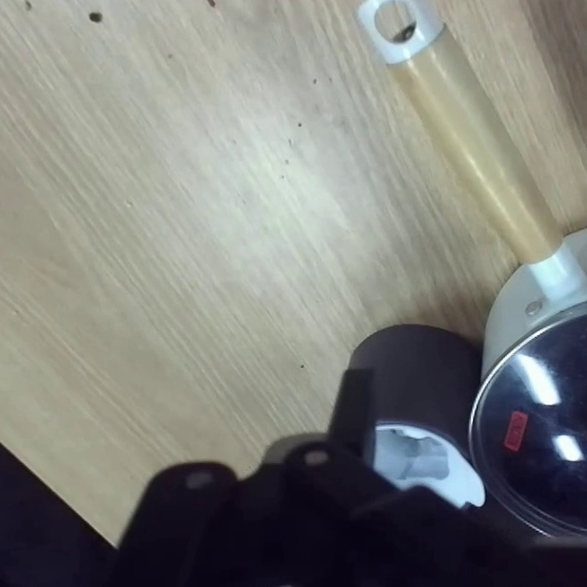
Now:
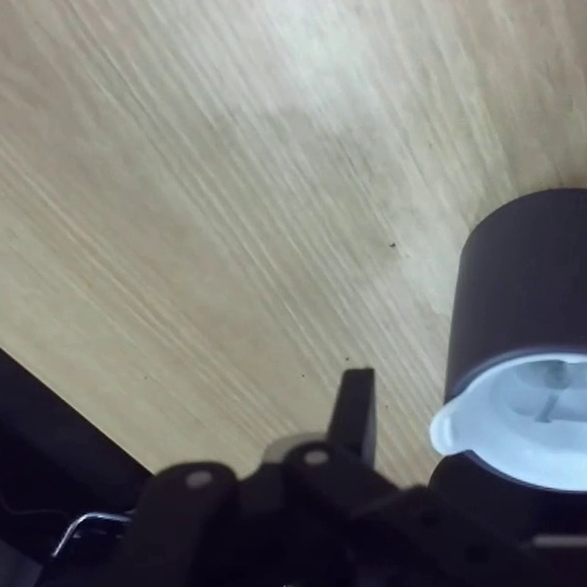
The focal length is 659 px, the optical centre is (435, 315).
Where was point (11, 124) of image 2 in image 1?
[49, 300]
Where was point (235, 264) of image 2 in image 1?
[196, 385]
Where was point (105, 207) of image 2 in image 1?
[108, 350]
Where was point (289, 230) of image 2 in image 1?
[233, 359]
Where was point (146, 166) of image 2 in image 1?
[137, 322]
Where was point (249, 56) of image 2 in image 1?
[202, 255]
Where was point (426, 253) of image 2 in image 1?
[325, 370]
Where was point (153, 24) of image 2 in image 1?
[144, 239]
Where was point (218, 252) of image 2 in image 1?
[185, 377]
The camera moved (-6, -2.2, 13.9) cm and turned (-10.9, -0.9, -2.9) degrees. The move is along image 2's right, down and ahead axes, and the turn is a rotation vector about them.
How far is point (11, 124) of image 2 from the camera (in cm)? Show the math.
Same point in image 1: (49, 300)
Lens distortion: small
Corrected for the turn = (49, 300) rotated by (10.9, 0.9, 2.9) degrees = (58, 153)
Parallax in x = 58 - 11 = 47 px
Pixels from centre = 58 - 435 = -377 px
Depth = (focal length * move right - pixels from centre * move ahead) / parallax = (659 * (-6) - (-377) * 13.9) / 47 = (-3954 - (-5240.3)) / 47 = 1286.3 / 47 = 27.4 cm
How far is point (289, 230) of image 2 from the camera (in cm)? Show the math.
Same point in image 1: (233, 359)
Lens distortion: small
Corrected for the turn = (233, 359) rotated by (10.9, 0.9, 2.9) degrees = (244, 223)
Parallax in x = 244 - 289 = -45 px
Pixels from centre = 244 - 435 = -191 px
Depth = (focal length * move right - pixels from centre * move ahead) / parallax = (659 * (-6) - (-191) * 13.9) / (-45) = (-3954 - (-2654.9)) / (-45) = -1299.1 / (-45) = 28.9 cm
